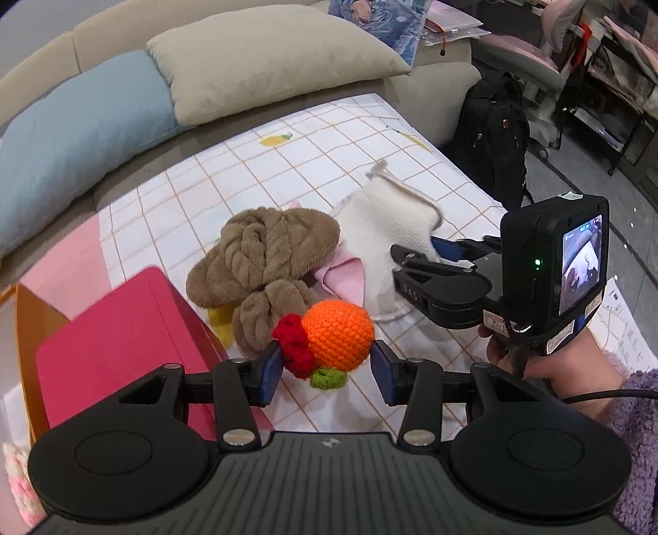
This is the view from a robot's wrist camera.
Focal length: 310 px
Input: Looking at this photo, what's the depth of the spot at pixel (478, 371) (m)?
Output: 0.088 m
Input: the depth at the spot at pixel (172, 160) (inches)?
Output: 17.2 in
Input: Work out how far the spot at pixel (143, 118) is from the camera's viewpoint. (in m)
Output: 0.370 m
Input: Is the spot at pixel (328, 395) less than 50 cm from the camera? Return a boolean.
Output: true
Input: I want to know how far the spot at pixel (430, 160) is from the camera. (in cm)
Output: 41.0 cm
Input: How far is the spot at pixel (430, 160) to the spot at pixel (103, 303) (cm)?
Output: 42.9 cm
